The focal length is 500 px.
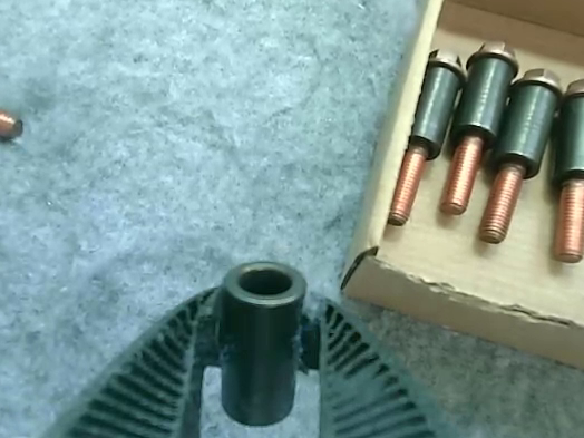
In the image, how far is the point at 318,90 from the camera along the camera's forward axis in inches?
8.36

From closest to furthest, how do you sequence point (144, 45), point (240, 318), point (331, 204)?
point (240, 318), point (331, 204), point (144, 45)

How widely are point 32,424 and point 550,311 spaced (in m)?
0.178

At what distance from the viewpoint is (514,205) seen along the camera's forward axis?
0.613 ft

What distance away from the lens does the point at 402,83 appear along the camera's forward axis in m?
0.164

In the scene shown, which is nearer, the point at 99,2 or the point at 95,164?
the point at 95,164

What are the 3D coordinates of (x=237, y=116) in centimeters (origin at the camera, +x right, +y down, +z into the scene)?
(-2.2, -4.2, 20.5)

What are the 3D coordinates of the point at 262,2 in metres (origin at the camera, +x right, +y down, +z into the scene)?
(-0.014, -0.099, 0.228)

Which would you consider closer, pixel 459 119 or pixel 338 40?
pixel 459 119

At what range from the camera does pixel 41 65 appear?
0.209 meters

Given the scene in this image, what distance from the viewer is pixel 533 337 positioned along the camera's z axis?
0.152 meters

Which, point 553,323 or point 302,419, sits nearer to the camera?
point 553,323

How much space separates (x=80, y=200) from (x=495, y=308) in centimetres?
14.6

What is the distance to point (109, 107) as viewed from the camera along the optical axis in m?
0.203

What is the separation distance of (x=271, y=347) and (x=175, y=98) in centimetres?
12.9

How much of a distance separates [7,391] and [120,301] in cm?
4.4

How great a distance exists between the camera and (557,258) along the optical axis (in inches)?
7.25

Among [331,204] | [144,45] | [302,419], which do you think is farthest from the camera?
[144,45]

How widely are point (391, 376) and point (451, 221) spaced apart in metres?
0.110

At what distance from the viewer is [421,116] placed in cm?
19.0

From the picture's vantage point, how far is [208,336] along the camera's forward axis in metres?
0.111

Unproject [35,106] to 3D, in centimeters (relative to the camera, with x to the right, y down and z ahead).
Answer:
(-10.3, -4.5, 20.1)

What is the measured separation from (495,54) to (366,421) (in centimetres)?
16.7
